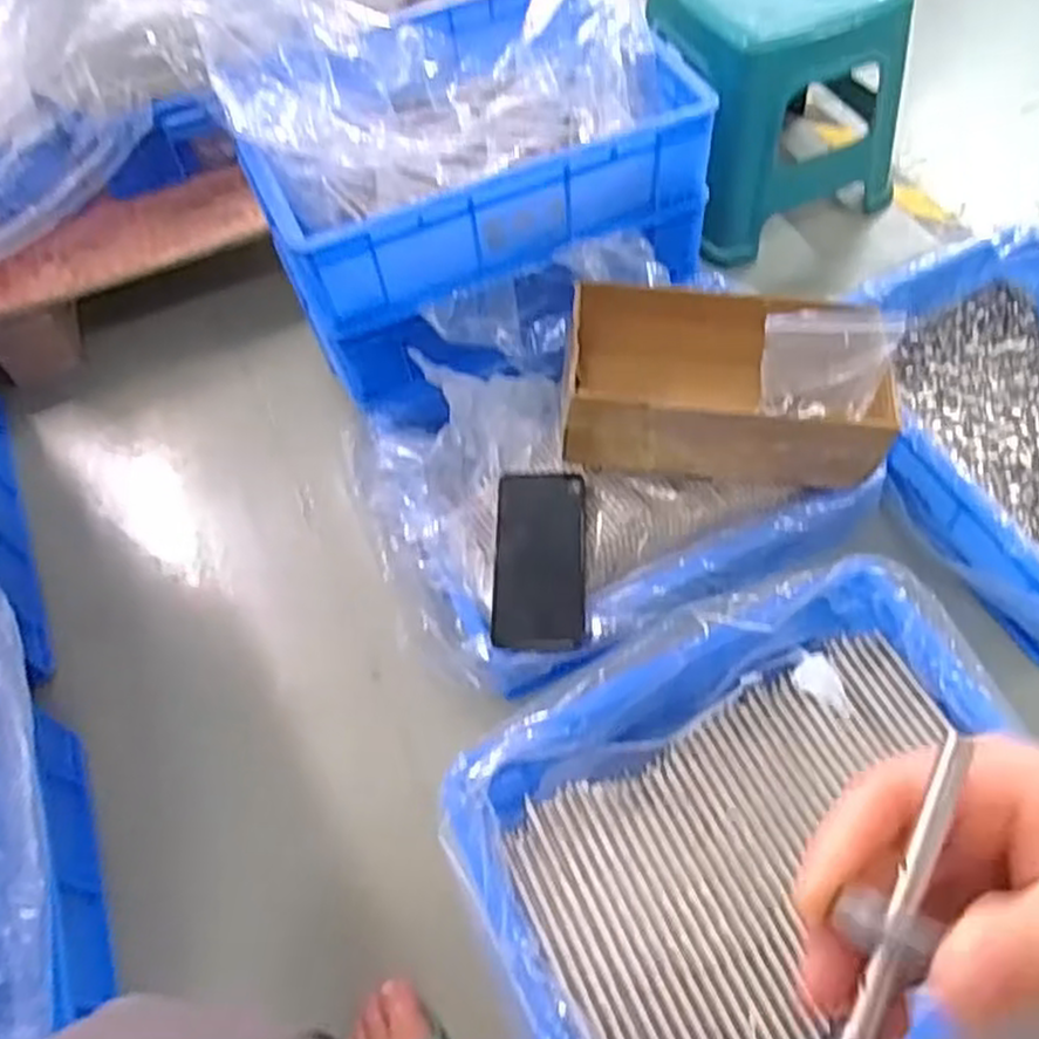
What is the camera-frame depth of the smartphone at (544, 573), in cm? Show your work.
Edge pixels: (541, 472), (537, 652)
Physical span parallel to the image plane ≈ 15.6 cm
Span in pixels = sqrt((541 - 537)^2 + (652 - 472)^2) = 180 px
Focal length ≈ 890 px
Distance from the camera = focal length * physical span / span in pixels = 890 * 15.6 / 180 = 77.1 cm
